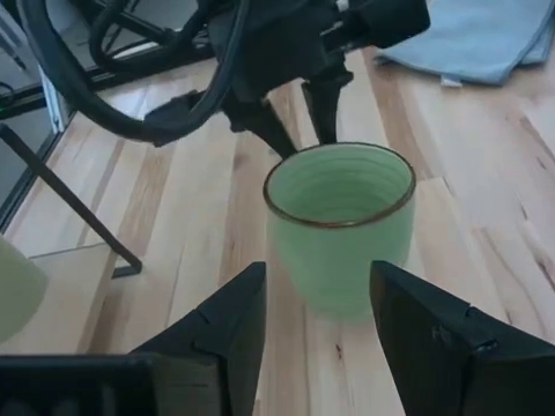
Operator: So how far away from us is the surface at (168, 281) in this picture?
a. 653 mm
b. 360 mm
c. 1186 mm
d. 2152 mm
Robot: b
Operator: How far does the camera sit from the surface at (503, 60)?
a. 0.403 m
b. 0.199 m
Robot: a
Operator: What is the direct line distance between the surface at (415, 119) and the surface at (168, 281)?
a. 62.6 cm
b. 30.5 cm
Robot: b
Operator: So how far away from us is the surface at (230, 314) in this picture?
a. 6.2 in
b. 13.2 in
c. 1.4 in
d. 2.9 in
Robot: d
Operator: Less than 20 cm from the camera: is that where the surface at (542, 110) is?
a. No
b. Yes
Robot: a
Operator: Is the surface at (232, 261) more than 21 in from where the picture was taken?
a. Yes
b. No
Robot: b
